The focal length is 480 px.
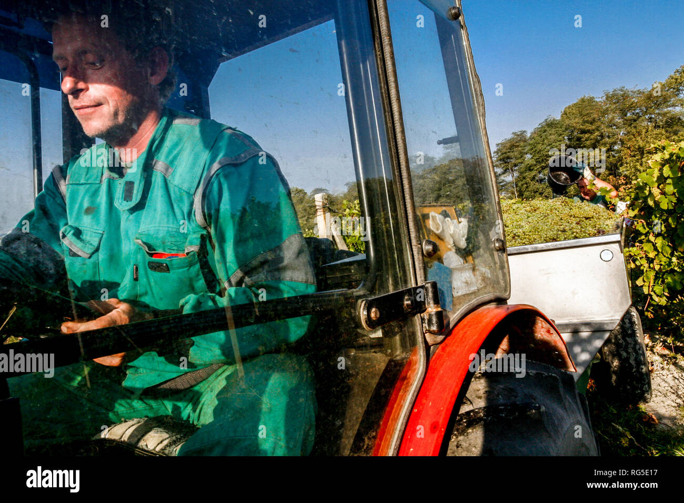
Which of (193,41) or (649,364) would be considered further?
(649,364)

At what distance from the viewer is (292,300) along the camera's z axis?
3.74ft

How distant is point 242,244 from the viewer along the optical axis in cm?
113

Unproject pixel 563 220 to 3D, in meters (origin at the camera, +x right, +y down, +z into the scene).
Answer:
(2.93, -0.41, 6.40)

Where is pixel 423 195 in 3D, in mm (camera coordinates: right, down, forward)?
(265, -180, 1566)

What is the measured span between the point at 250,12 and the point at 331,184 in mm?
469

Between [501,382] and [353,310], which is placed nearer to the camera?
[353,310]

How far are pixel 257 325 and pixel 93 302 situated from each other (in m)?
0.34

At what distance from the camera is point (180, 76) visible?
1144 mm

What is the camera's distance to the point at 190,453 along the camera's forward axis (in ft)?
3.32

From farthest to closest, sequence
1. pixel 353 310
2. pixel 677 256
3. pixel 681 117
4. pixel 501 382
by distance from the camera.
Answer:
pixel 681 117, pixel 677 256, pixel 501 382, pixel 353 310

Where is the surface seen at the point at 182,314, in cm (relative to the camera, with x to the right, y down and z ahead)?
(-33, 13, 100)

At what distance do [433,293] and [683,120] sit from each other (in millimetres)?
30361

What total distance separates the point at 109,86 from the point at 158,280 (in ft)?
1.47

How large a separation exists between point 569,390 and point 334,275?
109 centimetres

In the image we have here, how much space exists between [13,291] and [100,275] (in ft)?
0.53

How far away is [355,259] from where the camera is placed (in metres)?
1.33

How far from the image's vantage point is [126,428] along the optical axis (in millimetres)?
1036

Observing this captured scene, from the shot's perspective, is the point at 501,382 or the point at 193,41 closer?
the point at 193,41

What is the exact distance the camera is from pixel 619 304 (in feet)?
11.5

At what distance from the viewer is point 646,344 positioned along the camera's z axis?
5.45 m

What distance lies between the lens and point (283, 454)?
1.06 m
